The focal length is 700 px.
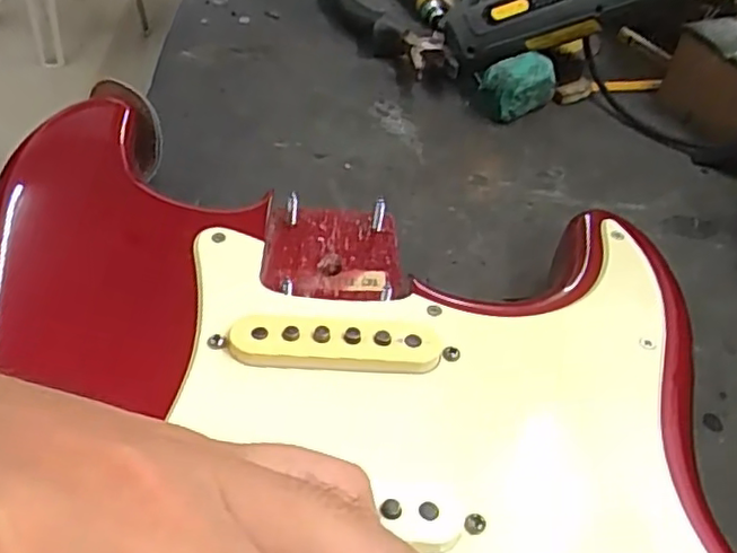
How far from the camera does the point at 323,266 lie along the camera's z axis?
0.291 metres

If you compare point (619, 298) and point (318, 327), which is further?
point (619, 298)

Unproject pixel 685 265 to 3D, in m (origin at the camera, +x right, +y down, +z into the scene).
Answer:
(0.158, -0.005, 0.348)

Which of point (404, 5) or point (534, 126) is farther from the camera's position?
point (404, 5)

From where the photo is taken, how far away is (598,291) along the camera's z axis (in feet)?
0.868

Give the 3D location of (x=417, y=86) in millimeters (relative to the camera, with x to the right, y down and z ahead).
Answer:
(31, -121, 447)

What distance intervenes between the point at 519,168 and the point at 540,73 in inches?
2.77

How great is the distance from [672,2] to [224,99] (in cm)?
29.5

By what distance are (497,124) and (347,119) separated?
9.2cm

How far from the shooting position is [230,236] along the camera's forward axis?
10.48 inches

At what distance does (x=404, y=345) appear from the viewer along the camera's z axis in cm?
22.9

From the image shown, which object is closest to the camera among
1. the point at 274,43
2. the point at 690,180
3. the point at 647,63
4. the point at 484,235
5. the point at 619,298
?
the point at 619,298

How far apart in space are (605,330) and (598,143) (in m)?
0.204

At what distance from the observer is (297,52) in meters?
0.470

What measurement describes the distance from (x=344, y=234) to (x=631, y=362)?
0.128 meters

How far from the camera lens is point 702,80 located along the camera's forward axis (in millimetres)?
432

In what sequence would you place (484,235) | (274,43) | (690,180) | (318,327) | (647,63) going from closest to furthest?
(318,327)
(484,235)
(690,180)
(274,43)
(647,63)

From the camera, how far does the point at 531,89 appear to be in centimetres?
42.6

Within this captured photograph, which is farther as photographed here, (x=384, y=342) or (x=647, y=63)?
(x=647, y=63)

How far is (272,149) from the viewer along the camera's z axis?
392mm

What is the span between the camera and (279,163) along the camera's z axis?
39.3cm

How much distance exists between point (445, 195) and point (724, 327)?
149 millimetres

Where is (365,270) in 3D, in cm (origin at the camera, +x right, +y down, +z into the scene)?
(-0.1, -0.3, 29.2)
